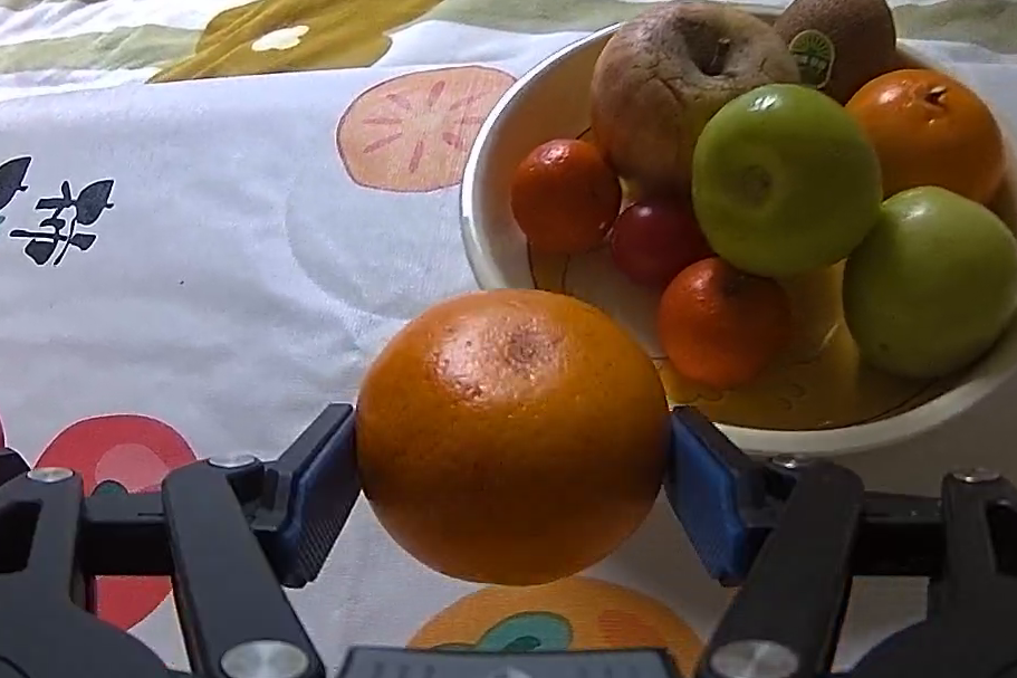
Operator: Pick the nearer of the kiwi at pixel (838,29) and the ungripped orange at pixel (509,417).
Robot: The ungripped orange.
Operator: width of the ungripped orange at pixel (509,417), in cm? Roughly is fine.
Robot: 5 centimeters.
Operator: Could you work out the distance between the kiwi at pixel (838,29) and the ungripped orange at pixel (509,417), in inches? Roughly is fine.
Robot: 9 inches.
